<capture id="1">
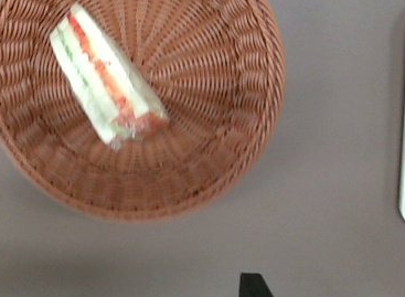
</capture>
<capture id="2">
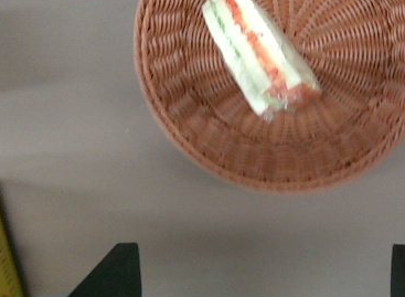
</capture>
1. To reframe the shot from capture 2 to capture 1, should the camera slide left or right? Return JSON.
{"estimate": "right"}
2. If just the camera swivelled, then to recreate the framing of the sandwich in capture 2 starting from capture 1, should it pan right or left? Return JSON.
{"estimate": "left"}
